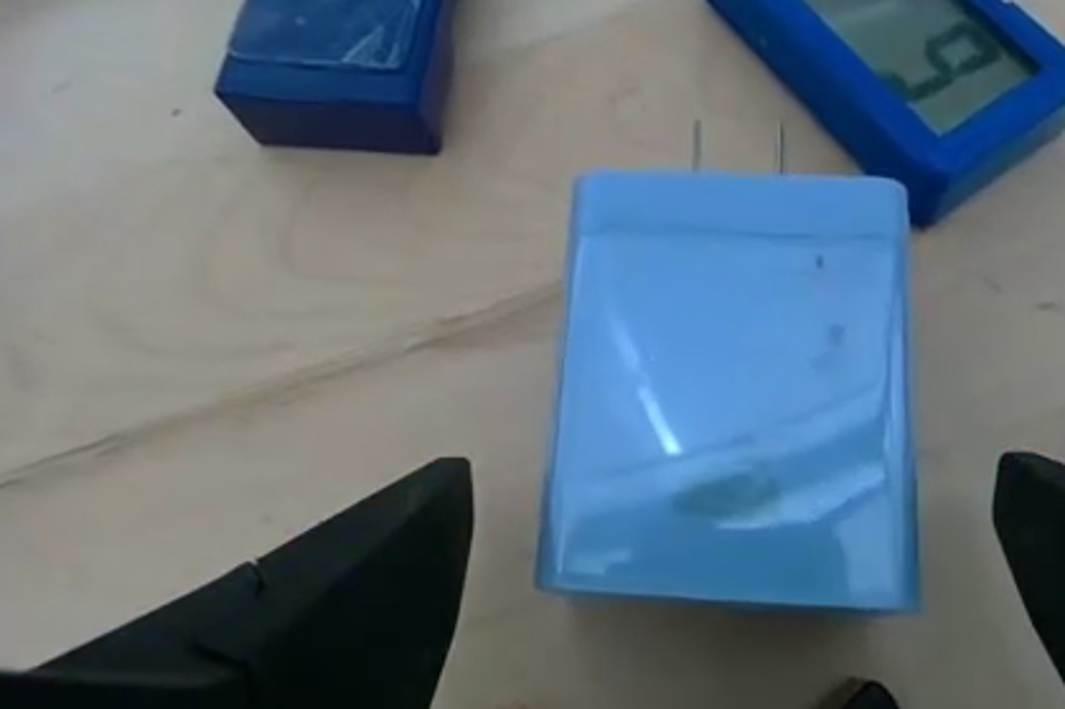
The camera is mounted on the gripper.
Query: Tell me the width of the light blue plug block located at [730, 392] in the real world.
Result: 0.045 meters
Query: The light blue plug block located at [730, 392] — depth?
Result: 0.105 meters
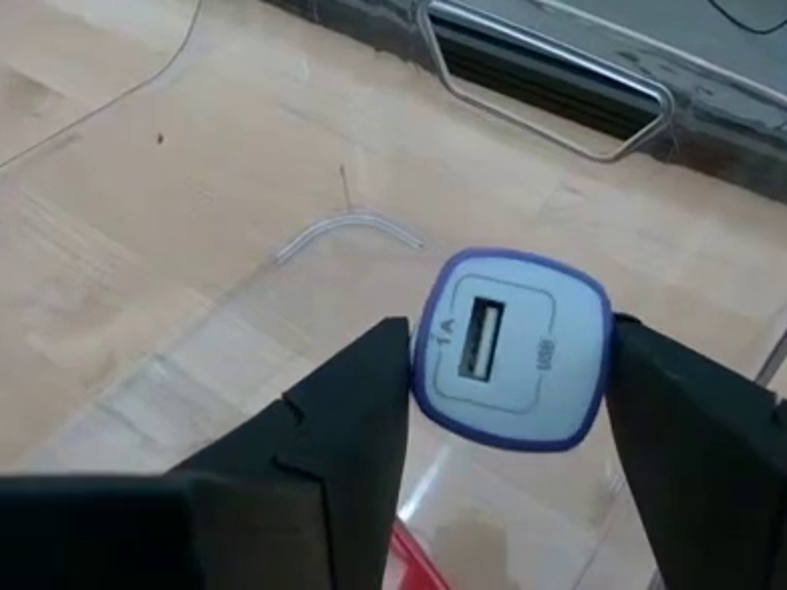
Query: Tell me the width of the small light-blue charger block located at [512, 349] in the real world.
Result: 0.029 meters
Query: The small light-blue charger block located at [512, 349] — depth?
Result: 0.097 meters
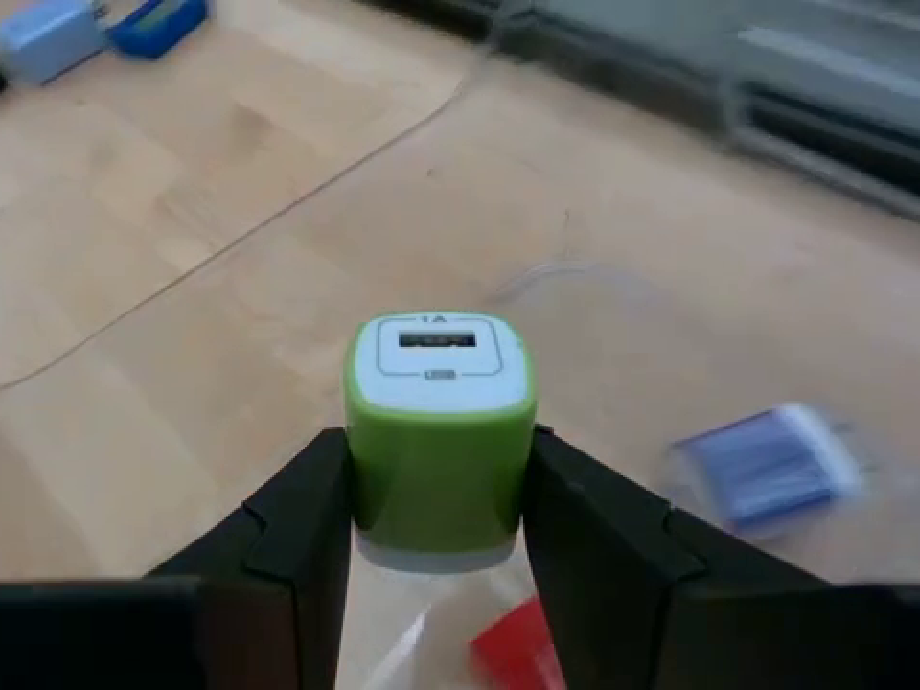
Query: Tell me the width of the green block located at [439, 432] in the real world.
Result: 0.027 meters
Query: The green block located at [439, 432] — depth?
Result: 0.087 meters
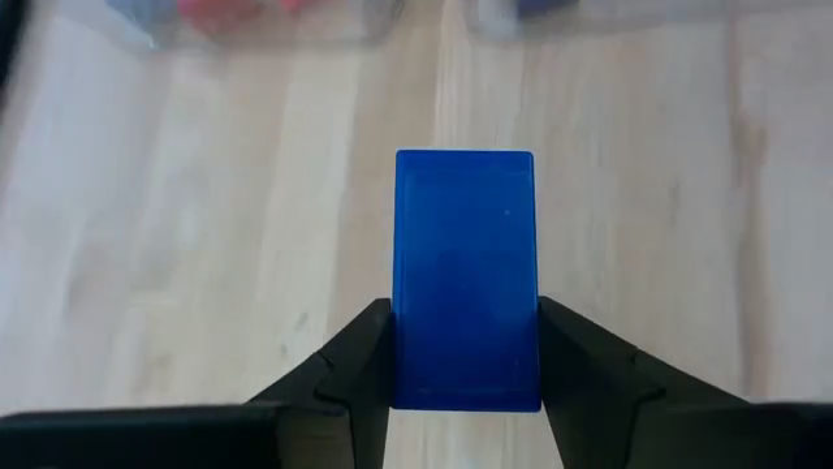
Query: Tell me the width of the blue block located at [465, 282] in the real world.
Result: 0.034 meters
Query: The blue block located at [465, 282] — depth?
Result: 0.100 meters
